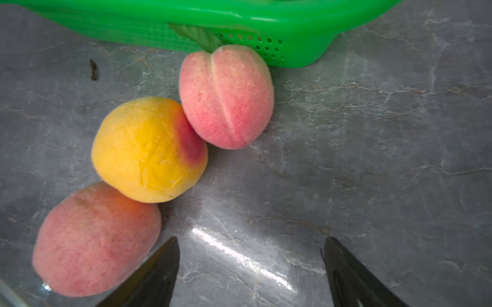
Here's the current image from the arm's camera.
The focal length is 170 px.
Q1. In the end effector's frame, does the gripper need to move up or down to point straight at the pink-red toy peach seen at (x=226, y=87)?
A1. Go up.

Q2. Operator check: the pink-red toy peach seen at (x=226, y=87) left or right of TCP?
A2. Should be left.

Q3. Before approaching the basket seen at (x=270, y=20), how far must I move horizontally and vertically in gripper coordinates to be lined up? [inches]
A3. Move the gripper 0.4 inches right and 4.0 inches up.

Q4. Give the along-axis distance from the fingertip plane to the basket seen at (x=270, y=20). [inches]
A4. Around 1.3 inches to go.

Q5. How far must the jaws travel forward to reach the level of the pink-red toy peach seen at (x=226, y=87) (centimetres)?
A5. Around 5.5 centimetres forward.

